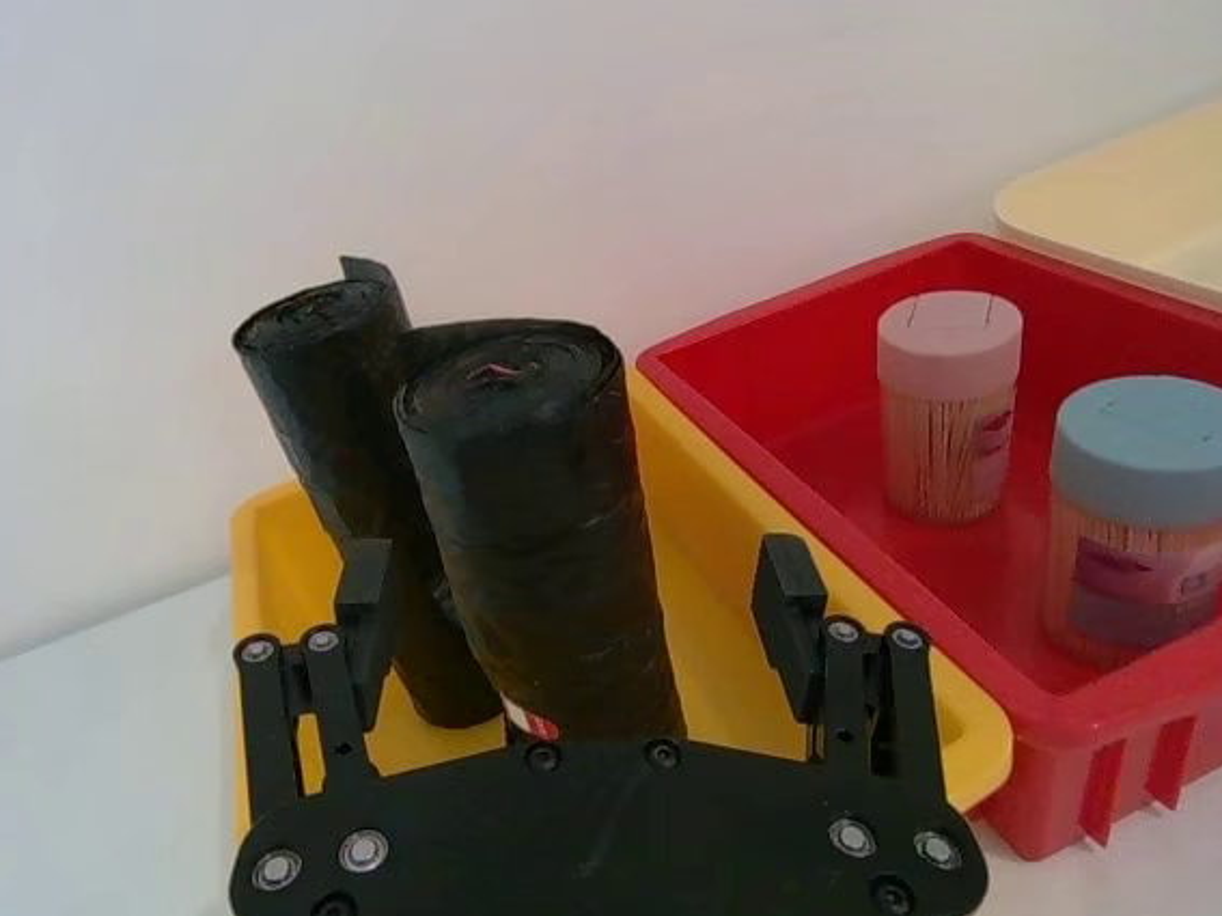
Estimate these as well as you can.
[request] Point to any garbage bag, then give the depth in millimetres. Return JSON.
[reply] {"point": [529, 507], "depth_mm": 158}
[request] What is the true length of the pink-capped jar, not its size in pixels? Give it in millimetres. Return JSON.
[reply] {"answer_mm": 85}
[request] Can you see the blue-capped jar? Return JSON.
[reply] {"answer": true}
